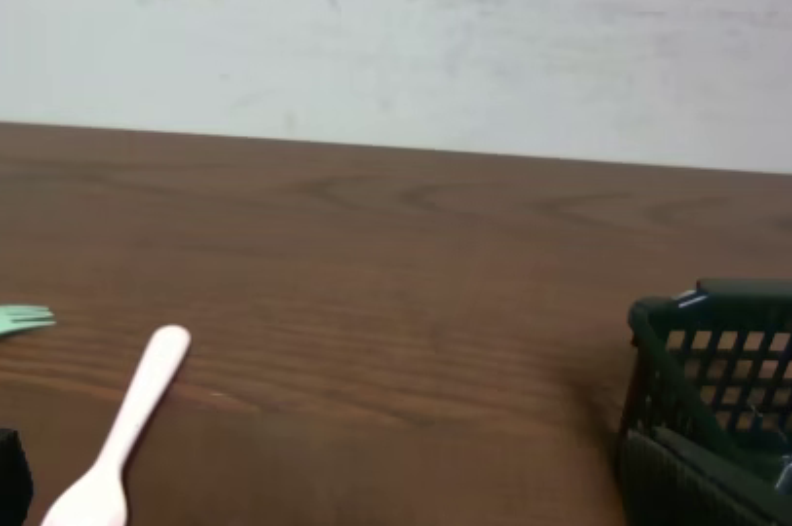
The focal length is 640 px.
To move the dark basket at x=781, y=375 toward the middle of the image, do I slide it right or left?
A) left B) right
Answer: A
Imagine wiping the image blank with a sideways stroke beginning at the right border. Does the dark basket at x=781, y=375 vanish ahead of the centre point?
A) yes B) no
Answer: A
